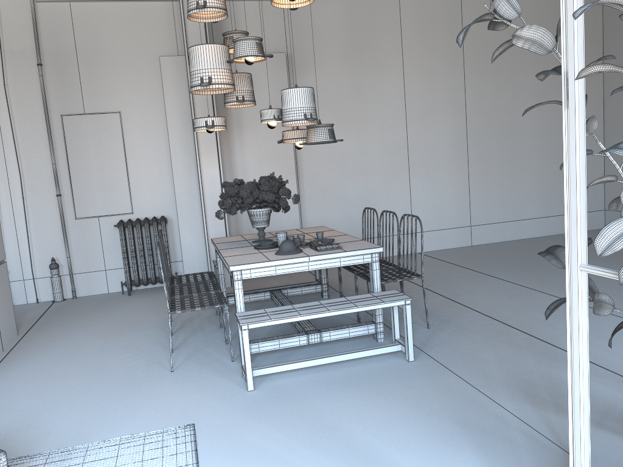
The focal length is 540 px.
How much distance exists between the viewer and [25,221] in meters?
6.80

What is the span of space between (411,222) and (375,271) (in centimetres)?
66

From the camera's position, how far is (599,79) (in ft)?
28.8

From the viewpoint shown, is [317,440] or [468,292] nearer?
[317,440]

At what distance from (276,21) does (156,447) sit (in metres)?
6.00

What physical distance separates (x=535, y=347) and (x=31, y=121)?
6259 mm

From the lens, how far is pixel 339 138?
778 centimetres

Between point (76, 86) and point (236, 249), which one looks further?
point (76, 86)

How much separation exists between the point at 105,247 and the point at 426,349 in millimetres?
4718

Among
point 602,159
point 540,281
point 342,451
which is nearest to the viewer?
point 342,451

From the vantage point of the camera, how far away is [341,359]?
3953 mm

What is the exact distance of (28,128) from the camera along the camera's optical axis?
6.75 meters

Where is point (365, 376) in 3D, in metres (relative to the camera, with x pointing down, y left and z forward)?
(1.00, -0.38, 3.76)

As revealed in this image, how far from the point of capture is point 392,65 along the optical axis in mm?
7858

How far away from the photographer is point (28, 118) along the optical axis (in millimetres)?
6735

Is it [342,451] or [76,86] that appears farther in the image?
[76,86]

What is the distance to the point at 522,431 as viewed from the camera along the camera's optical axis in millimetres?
2873

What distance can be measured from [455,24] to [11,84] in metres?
6.14

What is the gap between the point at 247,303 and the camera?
6064 millimetres

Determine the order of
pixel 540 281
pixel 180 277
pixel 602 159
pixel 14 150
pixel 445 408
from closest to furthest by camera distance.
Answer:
pixel 445 408, pixel 180 277, pixel 540 281, pixel 14 150, pixel 602 159

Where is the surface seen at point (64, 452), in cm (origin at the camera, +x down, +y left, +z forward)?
(124, 139, 305)

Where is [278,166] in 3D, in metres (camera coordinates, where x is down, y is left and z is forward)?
(-0.92, 0.46, 7.42)

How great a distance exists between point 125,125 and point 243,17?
2.14m
